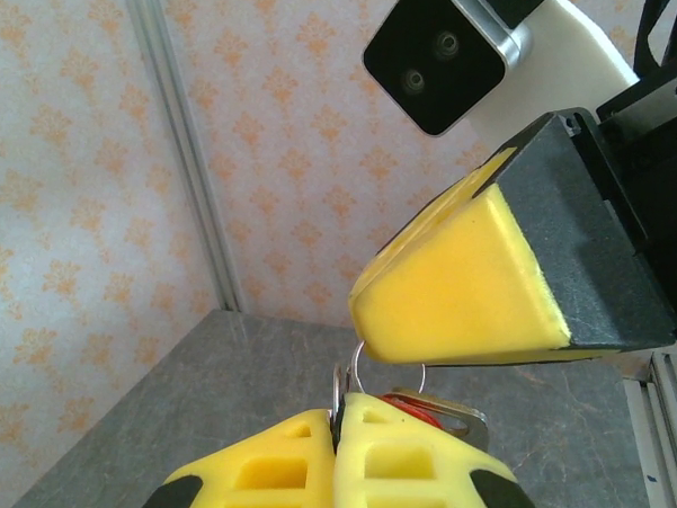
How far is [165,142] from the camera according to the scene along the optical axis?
73.7 cm

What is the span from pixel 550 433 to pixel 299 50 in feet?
1.975

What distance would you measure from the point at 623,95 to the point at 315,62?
55.9 cm

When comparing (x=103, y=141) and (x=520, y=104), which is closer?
(x=520, y=104)

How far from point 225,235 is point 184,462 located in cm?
41.3

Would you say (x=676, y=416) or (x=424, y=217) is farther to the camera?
(x=676, y=416)

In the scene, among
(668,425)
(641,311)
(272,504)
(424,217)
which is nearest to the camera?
(272,504)

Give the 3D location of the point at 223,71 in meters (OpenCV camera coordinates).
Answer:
(-0.178, -0.282, 0.681)

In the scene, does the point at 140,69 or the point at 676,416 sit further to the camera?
the point at 140,69

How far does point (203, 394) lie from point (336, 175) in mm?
397

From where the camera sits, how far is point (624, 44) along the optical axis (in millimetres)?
486

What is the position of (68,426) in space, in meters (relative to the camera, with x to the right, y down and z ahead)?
(-0.381, 0.243, 0.611)

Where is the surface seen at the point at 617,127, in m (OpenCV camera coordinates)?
(0.077, -0.035, 0.122)

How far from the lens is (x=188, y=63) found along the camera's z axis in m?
0.696

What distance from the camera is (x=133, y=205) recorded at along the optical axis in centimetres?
69.0

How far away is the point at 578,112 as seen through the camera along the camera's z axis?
0.119 meters

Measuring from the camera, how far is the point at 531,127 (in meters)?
0.115

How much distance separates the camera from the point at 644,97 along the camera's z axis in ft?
0.379

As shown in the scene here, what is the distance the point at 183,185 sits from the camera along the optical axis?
78.1 centimetres

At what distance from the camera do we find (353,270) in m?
0.774

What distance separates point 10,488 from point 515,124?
70.0cm

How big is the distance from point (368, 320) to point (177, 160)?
2.448 ft

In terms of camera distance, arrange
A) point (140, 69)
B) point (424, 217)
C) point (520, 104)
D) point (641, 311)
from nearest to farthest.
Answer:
point (641, 311), point (424, 217), point (520, 104), point (140, 69)
